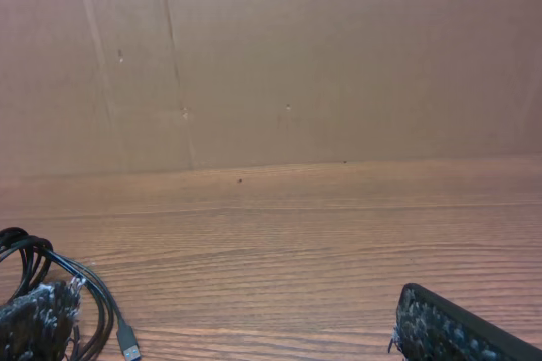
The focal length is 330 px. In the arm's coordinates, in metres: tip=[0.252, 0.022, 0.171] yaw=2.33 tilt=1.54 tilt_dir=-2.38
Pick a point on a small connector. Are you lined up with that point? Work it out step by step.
Small connector: pixel (126, 337)
Where the gripper would land if it went straight down: below the picture
Offset right in the picture: about -0.124 m
Offset up in the picture: about 0.133 m
Picture right, in the arm's axes = (cos(yaw), sin(yaw)) = (cos(2.33), sin(2.33)) = (-0.688, 0.725)
Picture up, in the arm's axes = (-sin(yaw), cos(yaw)) = (-0.725, -0.688)
Move = offset right * picture right + offset up * picture up = -0.124 * (-0.688, 0.725) + 0.133 * (-0.725, -0.688) = (-0.011, -0.181) m
New position = tip + move = (0.252, 0.022) + (-0.011, -0.181) = (0.241, -0.159) m
Distance to move = sqrt((-0.011)^2 + (-0.181)^2) = 0.181 m
Lined up (within 0.02 m)? 0.181 >= 0.02, so no
